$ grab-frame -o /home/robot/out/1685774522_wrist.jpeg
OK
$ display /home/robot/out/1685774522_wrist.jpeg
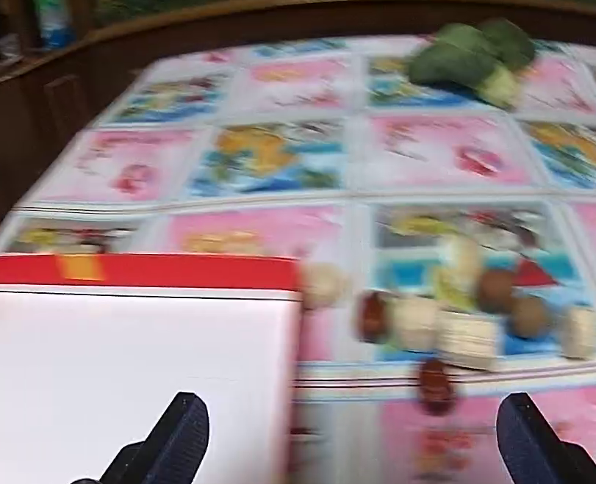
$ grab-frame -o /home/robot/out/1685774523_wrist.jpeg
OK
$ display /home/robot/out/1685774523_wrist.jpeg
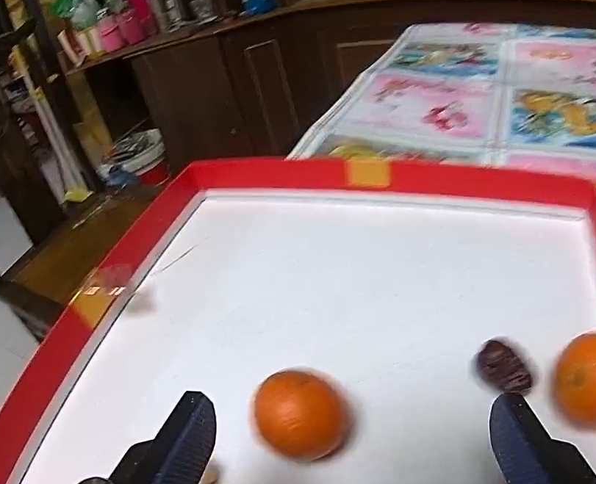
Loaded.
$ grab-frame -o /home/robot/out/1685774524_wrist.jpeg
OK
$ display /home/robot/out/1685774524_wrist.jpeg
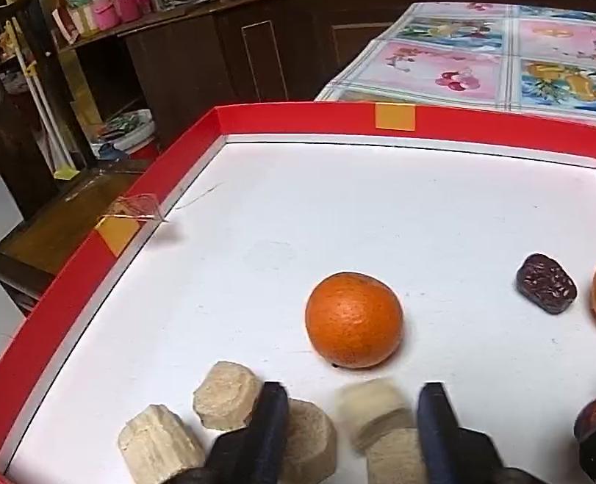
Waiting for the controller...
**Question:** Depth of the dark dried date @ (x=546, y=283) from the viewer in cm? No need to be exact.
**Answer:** 15

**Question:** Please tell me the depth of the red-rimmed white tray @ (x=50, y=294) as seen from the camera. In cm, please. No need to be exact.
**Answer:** 18

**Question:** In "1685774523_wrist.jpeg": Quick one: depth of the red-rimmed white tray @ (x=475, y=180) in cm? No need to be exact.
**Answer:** 24

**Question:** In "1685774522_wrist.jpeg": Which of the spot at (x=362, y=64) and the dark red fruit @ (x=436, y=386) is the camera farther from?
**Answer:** spot at (x=362, y=64)

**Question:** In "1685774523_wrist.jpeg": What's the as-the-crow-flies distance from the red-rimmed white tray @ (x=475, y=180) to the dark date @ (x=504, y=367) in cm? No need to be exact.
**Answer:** 13

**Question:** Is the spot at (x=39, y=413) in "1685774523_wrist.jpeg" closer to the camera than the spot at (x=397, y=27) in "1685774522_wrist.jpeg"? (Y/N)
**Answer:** Y

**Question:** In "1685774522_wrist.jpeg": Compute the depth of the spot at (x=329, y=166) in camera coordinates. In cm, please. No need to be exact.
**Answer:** 35

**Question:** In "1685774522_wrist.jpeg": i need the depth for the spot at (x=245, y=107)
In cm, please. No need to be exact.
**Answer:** 46

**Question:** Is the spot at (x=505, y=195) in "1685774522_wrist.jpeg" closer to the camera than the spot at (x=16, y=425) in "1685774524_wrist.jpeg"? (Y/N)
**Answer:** N

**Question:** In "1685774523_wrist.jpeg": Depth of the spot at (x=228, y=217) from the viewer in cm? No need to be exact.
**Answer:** 29

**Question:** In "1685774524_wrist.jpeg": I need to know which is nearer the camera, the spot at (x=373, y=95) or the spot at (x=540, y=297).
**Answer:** spot at (x=540, y=297)

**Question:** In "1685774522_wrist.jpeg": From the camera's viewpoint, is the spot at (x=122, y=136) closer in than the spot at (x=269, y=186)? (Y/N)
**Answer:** N

